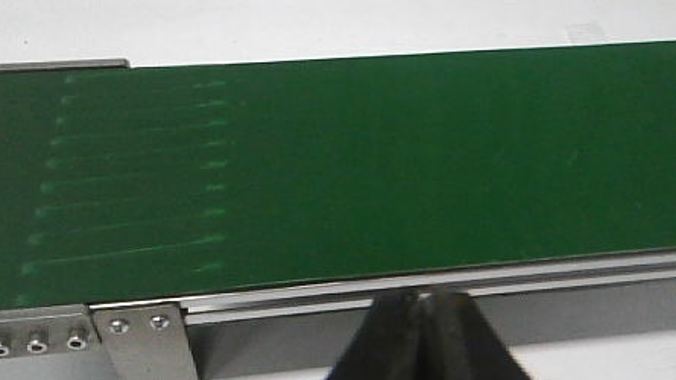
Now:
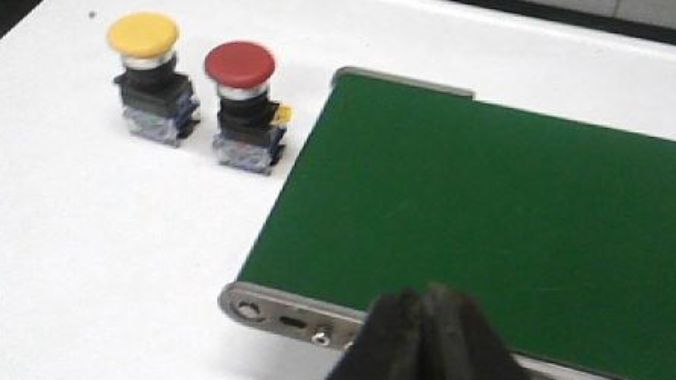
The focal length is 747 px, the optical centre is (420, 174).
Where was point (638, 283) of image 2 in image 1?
[321, 191]
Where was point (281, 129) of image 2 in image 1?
out of view
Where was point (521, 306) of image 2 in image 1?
[212, 245]
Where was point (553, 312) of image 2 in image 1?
[245, 241]
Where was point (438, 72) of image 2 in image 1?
[110, 50]
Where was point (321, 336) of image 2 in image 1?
[5, 341]
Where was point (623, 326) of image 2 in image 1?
[313, 232]
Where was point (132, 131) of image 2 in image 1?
out of view
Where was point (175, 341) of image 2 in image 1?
out of view
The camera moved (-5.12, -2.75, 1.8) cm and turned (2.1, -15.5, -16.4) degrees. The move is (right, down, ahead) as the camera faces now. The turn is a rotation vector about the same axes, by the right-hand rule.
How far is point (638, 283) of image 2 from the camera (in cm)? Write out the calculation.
In image 1: (321, 191)
Lens distortion: small
Corrected for the turn = (321, 191) rotated by (-2.1, 15.5, 16.4) degrees = (517, 218)
Shift in x = 517 - 638 = -121 px
Pixels from centre = 517 - 420 = 97 px
Depth = (focal length · move right - pixels from centre · move ahead) / shift = (747 · (-5.12) - 97 · 1.8) / (-121) = (-3824.64 - 174.6) / (-121) = -3999.24 / (-121) = 33.1 cm
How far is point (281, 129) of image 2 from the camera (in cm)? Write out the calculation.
In image 1: out of view, so can't triangulate
Depth by eye ≈ 45.5 cm
